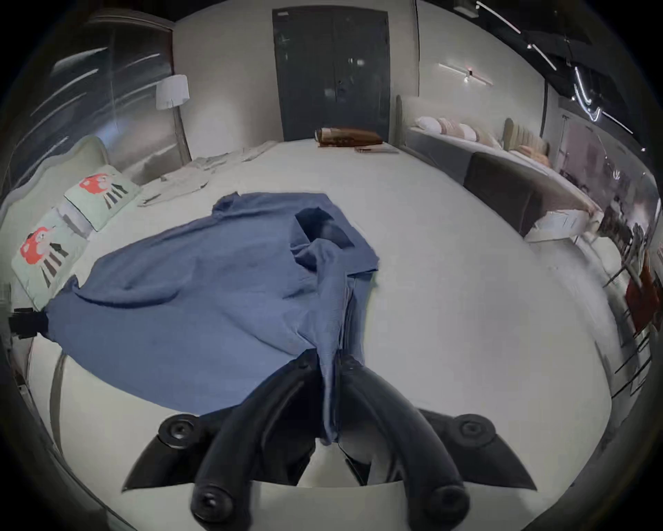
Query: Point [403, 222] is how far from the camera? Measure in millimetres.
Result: Approximately 301 mm.
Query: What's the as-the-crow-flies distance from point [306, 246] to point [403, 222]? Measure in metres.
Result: Just about 0.175 m.
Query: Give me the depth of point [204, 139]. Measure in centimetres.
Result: 188.6 cm, roughly.
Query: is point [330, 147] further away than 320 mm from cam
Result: yes
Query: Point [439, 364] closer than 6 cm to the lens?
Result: no
